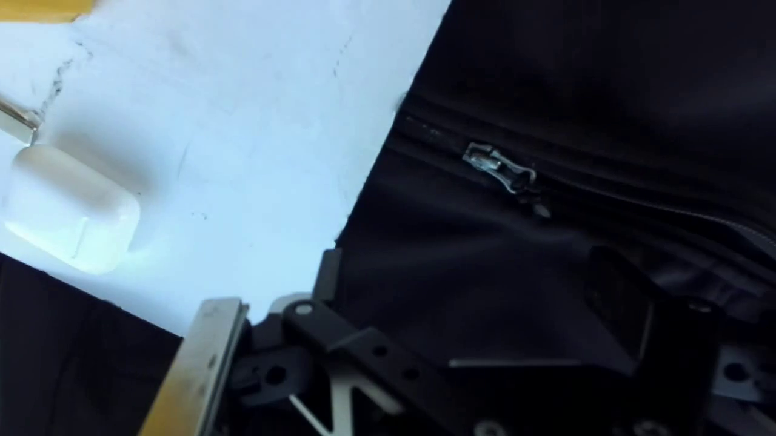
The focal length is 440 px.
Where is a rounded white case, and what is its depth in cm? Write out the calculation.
Pixel: (73, 208)
Endpoints: (43, 250), (91, 168)
Size in pixels = sqrt((91 - 43)**2 + (250 - 168)**2) = 95 px
Physical size ~ 3.9 cm
Depth = focal length * physical size / size in pixels = 440 * 3.9 / 95 = 18.1 cm
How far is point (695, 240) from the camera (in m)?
0.177
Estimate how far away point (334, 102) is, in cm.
16.7
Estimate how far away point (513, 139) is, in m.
0.170
